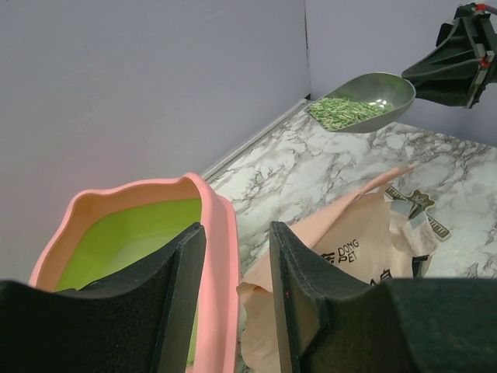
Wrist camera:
If the gripper were to line up with the bag located at (365,233), would it shift left or right? -> Right
Would moving the gripper 0.87 inches in its pointing direction leave it still before the bag located at (365,233)? (Y/N) -> Y
